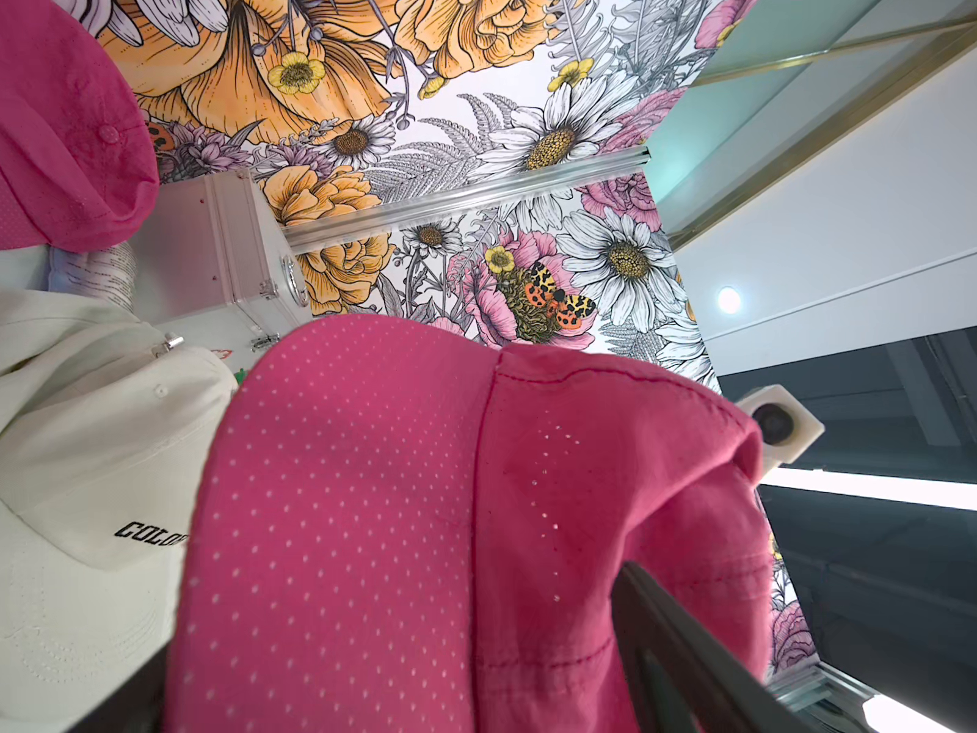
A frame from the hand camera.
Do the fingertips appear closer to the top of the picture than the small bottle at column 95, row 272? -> No.
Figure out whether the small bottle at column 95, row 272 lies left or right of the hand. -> Left, as far as I can tell.
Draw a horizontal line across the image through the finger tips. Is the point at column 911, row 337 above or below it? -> The point at column 911, row 337 appears above the finger tips in the image.
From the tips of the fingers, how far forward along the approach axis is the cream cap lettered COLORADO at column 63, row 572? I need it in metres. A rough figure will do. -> Roughly 0.11m ahead of the tips.
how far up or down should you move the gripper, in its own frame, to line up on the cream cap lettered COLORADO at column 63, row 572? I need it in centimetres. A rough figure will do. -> Go 15cm down.
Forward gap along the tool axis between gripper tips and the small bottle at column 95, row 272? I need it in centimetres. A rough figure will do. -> 31cm along the approach axis.
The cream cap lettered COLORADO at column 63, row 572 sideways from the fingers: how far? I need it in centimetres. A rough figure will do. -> I'd say 24cm left.
